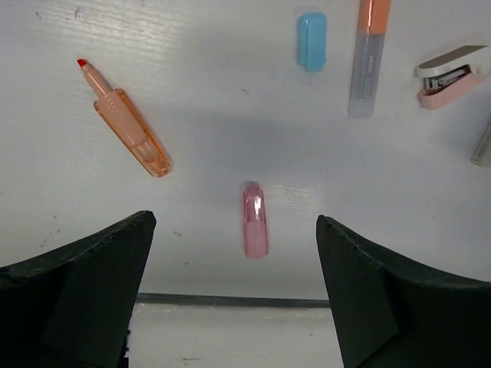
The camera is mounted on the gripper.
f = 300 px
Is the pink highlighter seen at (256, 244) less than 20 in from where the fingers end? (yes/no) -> yes
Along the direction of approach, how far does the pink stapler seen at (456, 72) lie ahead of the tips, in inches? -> 7.0 in
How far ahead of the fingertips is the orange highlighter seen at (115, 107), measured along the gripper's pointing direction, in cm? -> 12.6 cm
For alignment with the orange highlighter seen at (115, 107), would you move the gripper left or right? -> left
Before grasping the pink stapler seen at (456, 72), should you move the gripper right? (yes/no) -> yes
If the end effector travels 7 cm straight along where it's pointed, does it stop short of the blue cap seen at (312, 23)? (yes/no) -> yes
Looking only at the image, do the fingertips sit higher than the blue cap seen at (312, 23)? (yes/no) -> no
